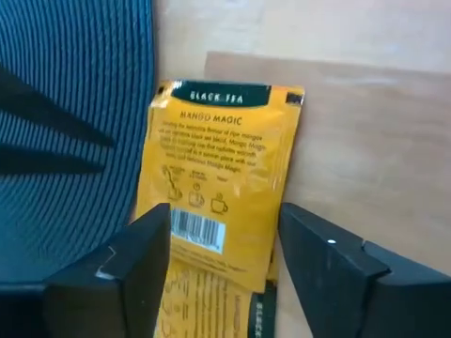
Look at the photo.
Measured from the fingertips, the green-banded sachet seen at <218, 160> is 2.3 centimetres away.
